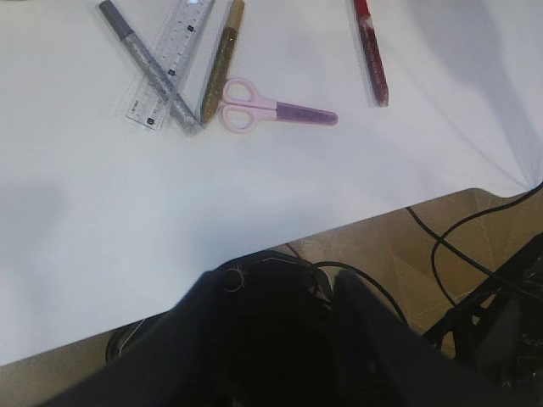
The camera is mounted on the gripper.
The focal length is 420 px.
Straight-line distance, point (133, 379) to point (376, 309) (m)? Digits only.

0.053

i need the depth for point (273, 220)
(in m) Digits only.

0.387

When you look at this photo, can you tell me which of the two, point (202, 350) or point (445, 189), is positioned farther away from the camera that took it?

point (445, 189)

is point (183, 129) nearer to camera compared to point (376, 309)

no

